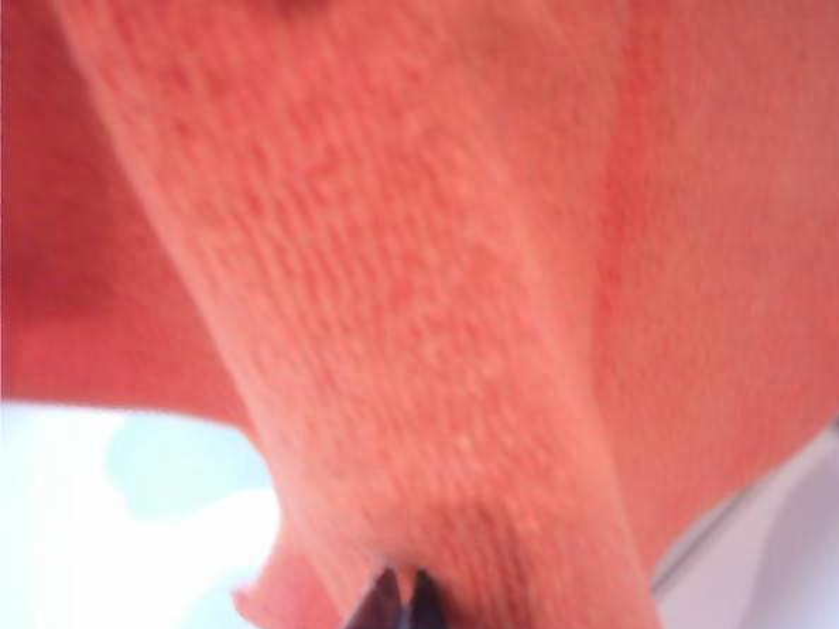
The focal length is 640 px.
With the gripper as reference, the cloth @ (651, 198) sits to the right.
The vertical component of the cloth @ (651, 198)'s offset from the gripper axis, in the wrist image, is 4.4cm up.
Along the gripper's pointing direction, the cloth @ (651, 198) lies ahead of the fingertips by 5.3cm.
